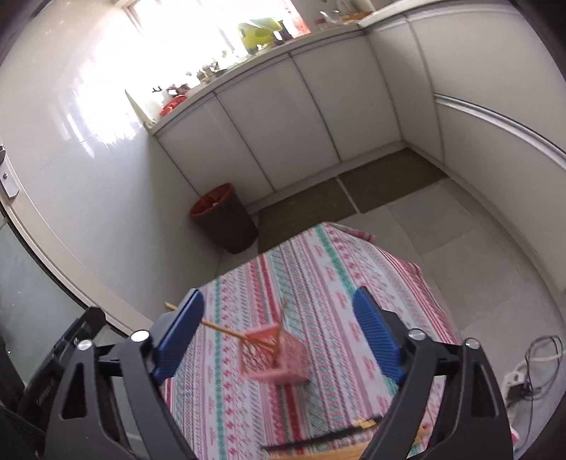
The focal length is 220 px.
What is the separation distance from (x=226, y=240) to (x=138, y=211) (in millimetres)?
461

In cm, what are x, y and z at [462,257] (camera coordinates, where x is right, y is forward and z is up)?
(58.4, 51.1, -7.7)

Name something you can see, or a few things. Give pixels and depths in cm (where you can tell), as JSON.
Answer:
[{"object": "bin", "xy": [225, 221], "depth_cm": 98.4}, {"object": "pink basket", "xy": [274, 355]}, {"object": "worktop", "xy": [318, 276], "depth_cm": 44.3}]

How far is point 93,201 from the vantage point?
518 millimetres

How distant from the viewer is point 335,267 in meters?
0.440

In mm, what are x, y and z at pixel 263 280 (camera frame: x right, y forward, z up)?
(-38, 498, -108)

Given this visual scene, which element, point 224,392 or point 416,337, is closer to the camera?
point 416,337

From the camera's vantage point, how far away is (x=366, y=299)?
0.095 m

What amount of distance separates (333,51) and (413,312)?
1.059 meters

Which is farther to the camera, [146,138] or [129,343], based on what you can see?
[146,138]

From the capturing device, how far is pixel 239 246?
1.086m

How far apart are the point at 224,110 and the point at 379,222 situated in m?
0.856

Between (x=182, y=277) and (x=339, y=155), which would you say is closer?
(x=182, y=277)

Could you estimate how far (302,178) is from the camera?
116.6cm

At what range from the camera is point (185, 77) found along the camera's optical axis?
46.43 inches

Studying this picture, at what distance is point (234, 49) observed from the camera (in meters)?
1.107

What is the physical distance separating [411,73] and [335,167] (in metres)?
0.662

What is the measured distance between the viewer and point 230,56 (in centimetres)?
114.0
